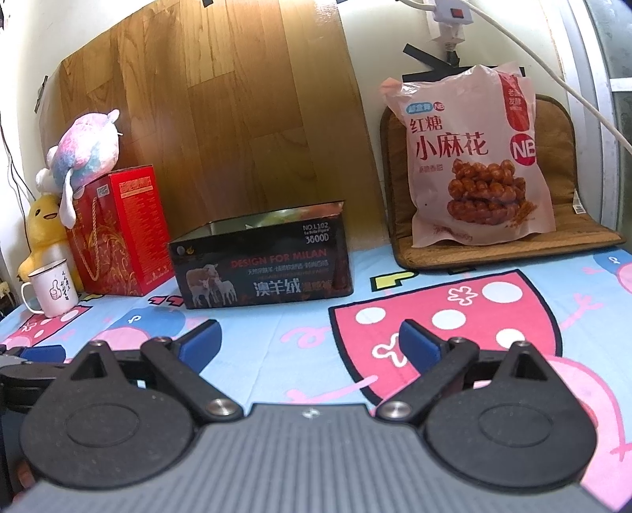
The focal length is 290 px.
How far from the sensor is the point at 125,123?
45.0 cm

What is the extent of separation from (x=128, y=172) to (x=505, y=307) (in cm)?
50.7

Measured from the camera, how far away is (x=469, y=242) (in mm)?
336

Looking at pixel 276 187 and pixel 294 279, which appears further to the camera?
pixel 276 187

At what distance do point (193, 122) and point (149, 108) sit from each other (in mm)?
112

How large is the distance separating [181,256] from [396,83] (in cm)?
35.7

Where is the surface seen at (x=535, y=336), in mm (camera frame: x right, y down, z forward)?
(166, 61, 161)

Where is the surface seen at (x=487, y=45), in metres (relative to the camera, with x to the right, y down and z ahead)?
(0.293, -0.339, 0.322)

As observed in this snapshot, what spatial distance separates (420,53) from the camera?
0.352 m

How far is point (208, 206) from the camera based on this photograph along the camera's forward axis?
481 millimetres

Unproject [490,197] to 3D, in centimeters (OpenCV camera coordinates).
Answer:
(22.2, -6.7, 30.5)

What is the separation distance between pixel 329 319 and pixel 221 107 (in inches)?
14.14

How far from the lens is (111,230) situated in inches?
14.96

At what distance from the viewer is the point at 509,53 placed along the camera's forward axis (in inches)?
12.56

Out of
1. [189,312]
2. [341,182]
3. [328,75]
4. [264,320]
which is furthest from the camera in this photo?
[341,182]

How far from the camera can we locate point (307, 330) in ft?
0.815

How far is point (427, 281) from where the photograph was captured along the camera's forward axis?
0.946ft

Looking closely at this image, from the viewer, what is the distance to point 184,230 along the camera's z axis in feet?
1.663

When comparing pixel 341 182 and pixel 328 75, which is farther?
pixel 341 182

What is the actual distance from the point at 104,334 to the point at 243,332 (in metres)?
0.196

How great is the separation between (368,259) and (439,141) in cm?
18.4

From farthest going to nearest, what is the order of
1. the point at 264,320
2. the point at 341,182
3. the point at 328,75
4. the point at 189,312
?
the point at 341,182 > the point at 328,75 > the point at 189,312 > the point at 264,320
